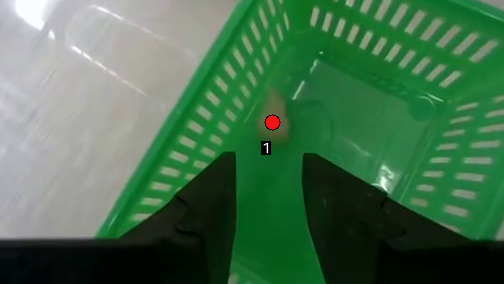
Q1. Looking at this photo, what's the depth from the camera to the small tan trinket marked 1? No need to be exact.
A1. Around 7 inches.

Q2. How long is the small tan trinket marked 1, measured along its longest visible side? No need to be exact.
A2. Around 1 inch.

